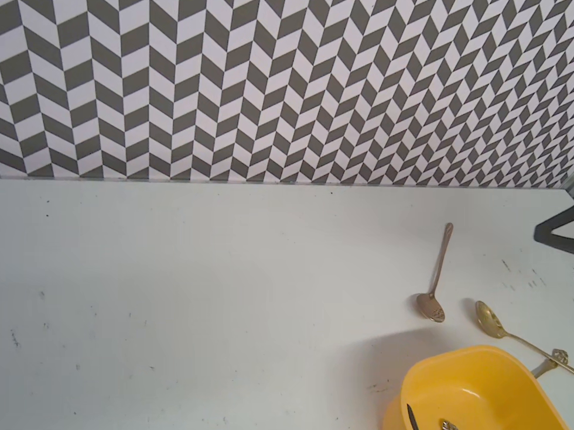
Of the two, pixel (457, 365) and pixel (136, 117), which is closest to the camera?
[A] pixel (457, 365) [B] pixel (136, 117)

A

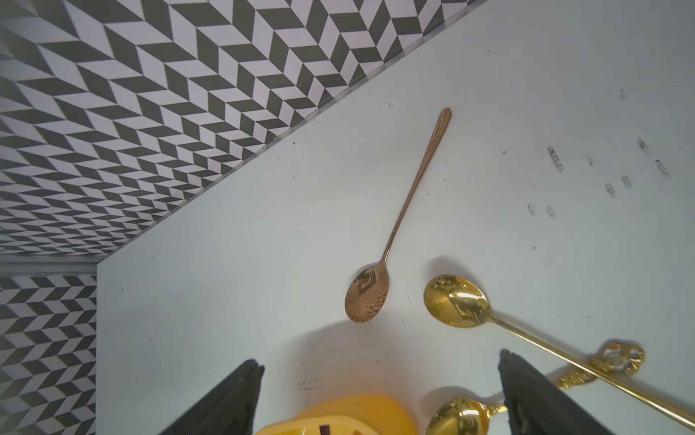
Of the two, pixel (238, 219) and pixel (621, 61), which is closest to the camera?
[A] pixel (238, 219) [B] pixel (621, 61)

B

